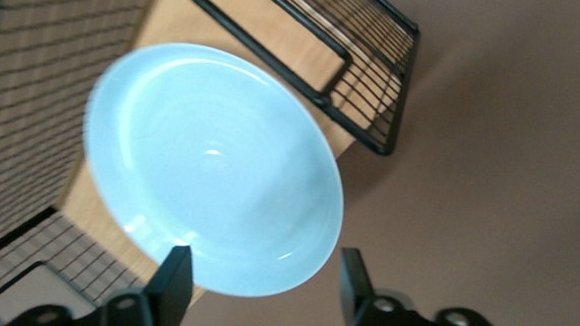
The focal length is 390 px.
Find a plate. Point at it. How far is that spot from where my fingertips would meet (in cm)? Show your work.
Where the fingertips would meet: pixel (269, 267), depth ≈ 16.4 cm
Plate: pixel (208, 156), depth ≈ 26.8 cm
Ahead = object depth − fingertip depth = 26.8 − 16.4 = 10.4 cm
Right of the fingertips ≈ -4.9 cm
Down from the fingertips ≈ -3.8 cm
Total distance = √(ahead² + right² + down²) = √(10.4² + (-4.9)² + (-3.8)²) = 12.1 cm
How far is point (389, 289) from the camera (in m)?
0.47
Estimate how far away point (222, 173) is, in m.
0.27
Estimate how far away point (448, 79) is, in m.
0.36
